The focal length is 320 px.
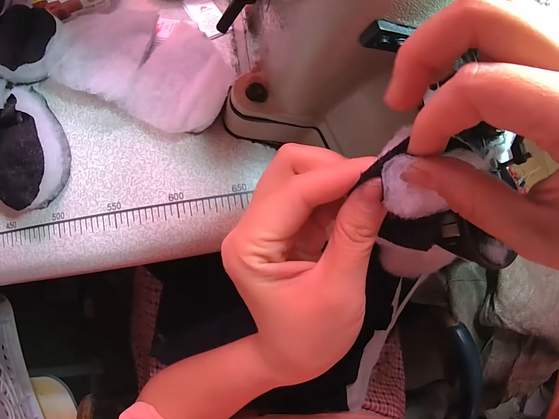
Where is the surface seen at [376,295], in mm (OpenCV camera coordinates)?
(100, 91, 309)

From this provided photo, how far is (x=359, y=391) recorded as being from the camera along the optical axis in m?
0.299

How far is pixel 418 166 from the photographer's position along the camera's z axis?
0.104 m

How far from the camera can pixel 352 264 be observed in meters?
0.122

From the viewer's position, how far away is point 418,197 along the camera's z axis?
0.108 meters

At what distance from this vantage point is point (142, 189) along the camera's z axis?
0.739 ft

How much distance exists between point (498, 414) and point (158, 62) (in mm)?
884

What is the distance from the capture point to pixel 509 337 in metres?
0.381

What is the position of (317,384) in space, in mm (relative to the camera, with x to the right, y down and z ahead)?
(35, 183, 291)

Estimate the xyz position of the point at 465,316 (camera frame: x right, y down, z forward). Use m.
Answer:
(0.290, 0.172, 0.415)

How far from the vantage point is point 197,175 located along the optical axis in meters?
0.239

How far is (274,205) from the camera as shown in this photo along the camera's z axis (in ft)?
0.411

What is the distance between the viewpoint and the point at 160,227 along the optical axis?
226 mm
